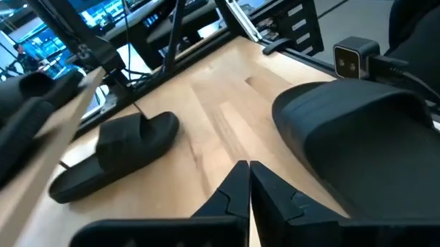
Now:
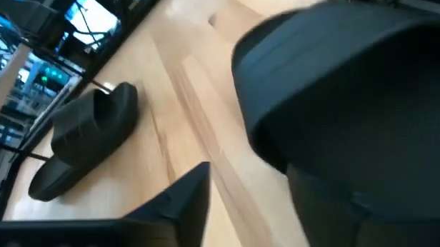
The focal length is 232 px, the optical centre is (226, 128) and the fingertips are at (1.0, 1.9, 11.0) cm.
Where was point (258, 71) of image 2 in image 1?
[302, 110]
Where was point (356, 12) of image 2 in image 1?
[365, 85]
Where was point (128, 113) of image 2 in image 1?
[170, 135]
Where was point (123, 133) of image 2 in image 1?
[161, 151]
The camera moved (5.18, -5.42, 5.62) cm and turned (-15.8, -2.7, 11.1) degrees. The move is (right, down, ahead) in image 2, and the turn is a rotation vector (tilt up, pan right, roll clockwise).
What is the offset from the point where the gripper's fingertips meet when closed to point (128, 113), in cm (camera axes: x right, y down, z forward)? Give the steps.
Same point in image 1: (170, 135)
Lens distortion: small
Corrected for the turn = (170, 135) rotated by (15.8, 2.7, -11.1) degrees = (176, 80)
Shift in x = 176 - 128 = 48 px
Pixels from centre = 176 - 226 = -50 px
Depth = (focal length * move right - pixels from centre * move ahead) / shift = (232 * 5.18 - (-50) * 5.62) / 48 = (1201.76 - (-281)) / 48 = 1482.76 / 48 = 30.9 cm
Right of the camera = (x - centre x) * depth / focal length = (128 - 226) * 30.9 / 232 = -13.1 cm
Down from the camera = (y - centre y) * depth / focal length = (113 - 128) * 30.9 / 232 = -2.0 cm
Offset = (right, down, depth) - fingertips = (-13.1, -2.0, 30.9) - (1.0, 1.9, 11.0) = (-14.1, -3.9, 19.9) cm
If I closed now, would that point be between the fingertips? no
